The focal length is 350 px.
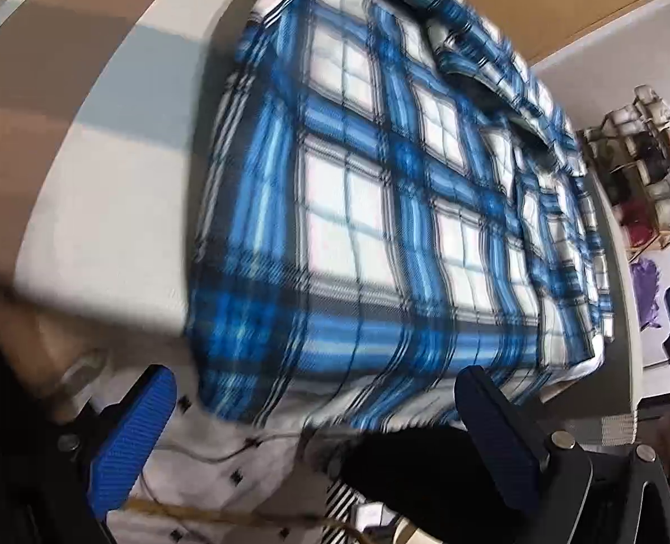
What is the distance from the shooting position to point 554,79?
155.7cm

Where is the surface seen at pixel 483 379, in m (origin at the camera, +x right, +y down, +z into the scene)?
(0.045, 0.032, 0.094)

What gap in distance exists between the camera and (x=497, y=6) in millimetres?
1352

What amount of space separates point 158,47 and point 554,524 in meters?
0.194

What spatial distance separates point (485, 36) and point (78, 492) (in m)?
0.351

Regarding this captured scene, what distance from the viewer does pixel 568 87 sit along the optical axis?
1.474 metres

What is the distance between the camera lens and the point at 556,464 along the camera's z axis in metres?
0.057

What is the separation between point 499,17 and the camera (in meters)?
1.420

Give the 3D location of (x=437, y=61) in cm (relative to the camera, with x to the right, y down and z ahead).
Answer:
(7.9, -15.7, 21.6)

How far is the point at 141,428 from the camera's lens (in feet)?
0.248

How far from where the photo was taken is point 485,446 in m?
0.082

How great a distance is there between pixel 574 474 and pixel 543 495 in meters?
0.011

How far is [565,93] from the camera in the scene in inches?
59.01

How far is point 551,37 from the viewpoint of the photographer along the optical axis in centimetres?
143.9

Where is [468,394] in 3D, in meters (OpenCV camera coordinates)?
(0.042, 0.037, 0.096)
